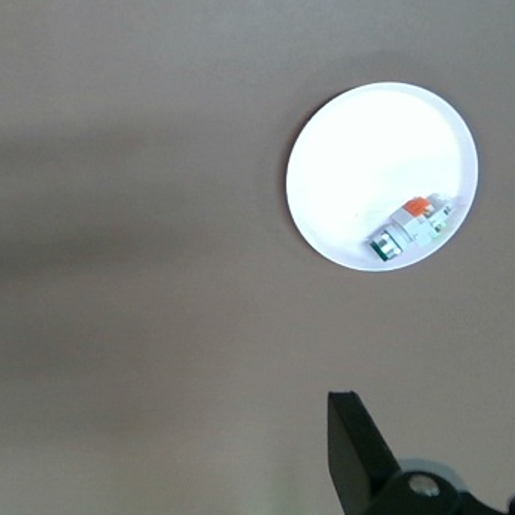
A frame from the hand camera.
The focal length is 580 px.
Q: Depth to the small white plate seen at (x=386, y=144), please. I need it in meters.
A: ~0.553 m
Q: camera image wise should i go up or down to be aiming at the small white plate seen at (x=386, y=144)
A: up
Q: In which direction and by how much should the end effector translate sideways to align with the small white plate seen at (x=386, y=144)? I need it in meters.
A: 0.198 m right
